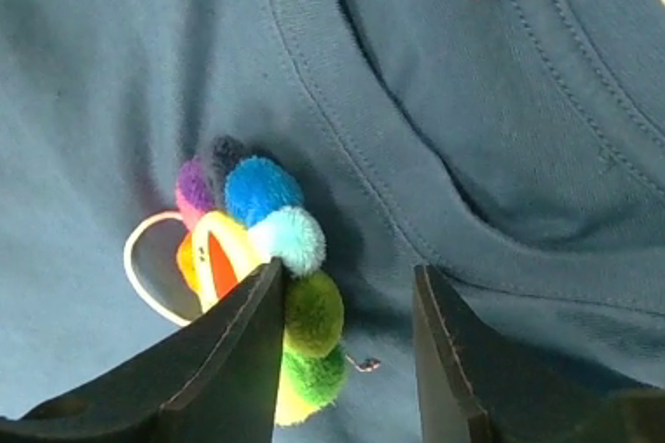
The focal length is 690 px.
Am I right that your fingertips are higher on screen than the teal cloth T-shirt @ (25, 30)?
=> Nope.
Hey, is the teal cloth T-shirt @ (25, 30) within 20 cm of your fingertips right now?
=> Yep
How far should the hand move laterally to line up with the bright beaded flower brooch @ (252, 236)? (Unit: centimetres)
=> 2.1 cm left, roughly.
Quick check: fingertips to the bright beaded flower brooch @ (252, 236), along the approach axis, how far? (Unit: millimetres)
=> 9 mm.
